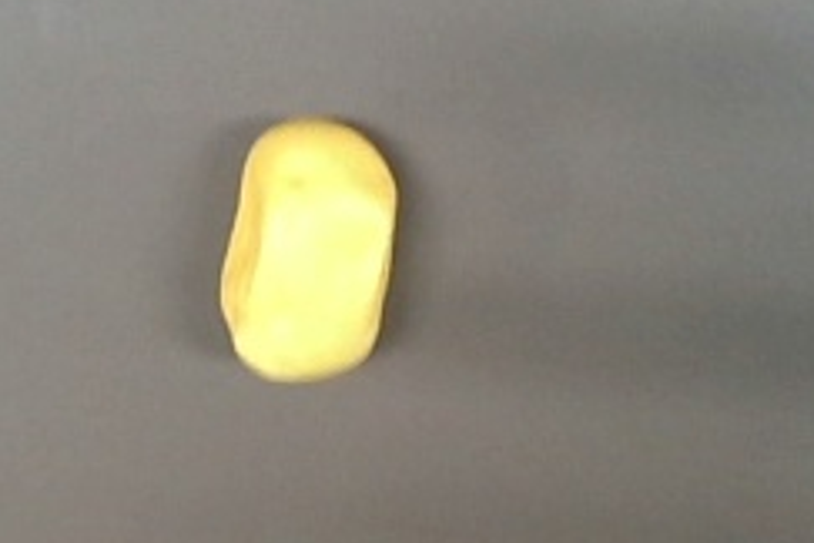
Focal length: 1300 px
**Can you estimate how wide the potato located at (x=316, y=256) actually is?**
About 0.055m

